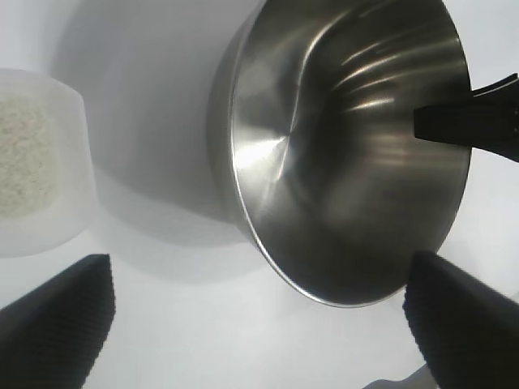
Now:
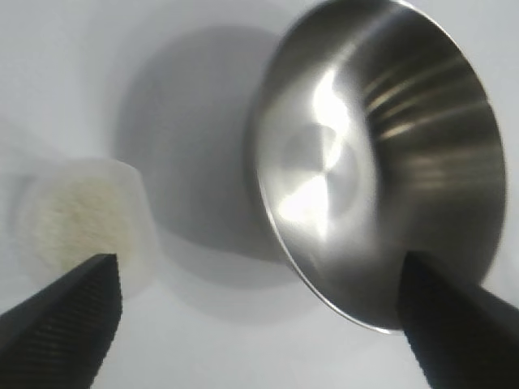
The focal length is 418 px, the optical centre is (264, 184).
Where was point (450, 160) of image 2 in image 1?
[416, 141]
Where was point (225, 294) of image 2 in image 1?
[164, 252]
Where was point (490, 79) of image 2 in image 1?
hidden
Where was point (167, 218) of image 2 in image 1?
[108, 161]
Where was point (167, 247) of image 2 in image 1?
[104, 193]
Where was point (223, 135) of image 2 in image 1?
[183, 77]
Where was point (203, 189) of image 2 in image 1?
[154, 134]
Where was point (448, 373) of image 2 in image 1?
on the gripper
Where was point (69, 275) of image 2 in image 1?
on the gripper
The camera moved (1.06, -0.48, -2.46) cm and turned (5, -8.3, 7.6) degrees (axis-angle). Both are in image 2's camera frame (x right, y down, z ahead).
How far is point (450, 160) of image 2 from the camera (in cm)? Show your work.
Same point in image 1: (416, 141)
Lens distortion: small
Corrected for the turn = (416, 141) rotated by (-5, 8.3, -7.6) degrees = (482, 151)
Disparity in x = 482 - 450 = 32 px
Pixels from centre = 482 - 264 = 218 px
Depth = (focal length · move right - pixels from centre · move ahead) / disparity = (418 · 1.06 - 218 · (-2.46)) / 32 = (443.08 - (-536.28)) / 32 = 979.36 / 32 = 30.6 cm
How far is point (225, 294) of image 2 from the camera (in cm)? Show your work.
Same point in image 1: (164, 252)
Lens distortion: small
Corrected for the turn = (164, 252) rotated by (-5, 8.3, -7.6) degrees = (237, 297)
Disparity in x = 237 - 225 = 12 px
Pixels from centre = 237 - 264 = -27 px
Depth = (focal length · move right - pixels from centre · move ahead) / disparity = (418 · 1.06 - (-27) · (-2.46)) / 12 = (443.08 - 66.42) / 12 = 376.66 / 12 = 31.4 cm
